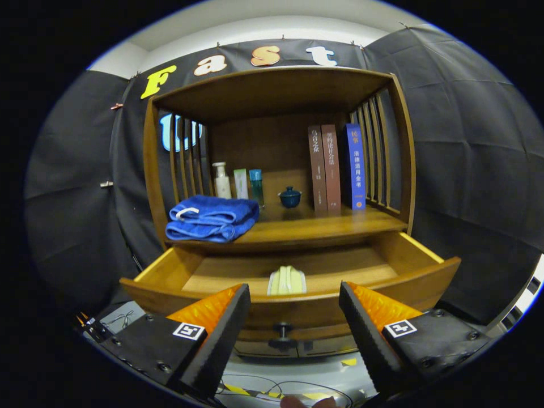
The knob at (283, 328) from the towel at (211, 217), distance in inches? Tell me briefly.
Roughly 10.4 inches.
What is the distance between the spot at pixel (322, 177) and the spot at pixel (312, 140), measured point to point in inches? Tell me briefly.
About 4.5 inches apart.
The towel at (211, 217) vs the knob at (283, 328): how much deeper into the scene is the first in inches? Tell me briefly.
It's 7.0 inches deeper.
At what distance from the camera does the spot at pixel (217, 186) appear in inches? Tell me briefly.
About 21.9 inches.
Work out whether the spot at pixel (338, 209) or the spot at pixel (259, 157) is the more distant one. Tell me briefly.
The spot at pixel (259, 157) is further.
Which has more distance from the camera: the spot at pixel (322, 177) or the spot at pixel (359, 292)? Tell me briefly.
That's the spot at pixel (322, 177).
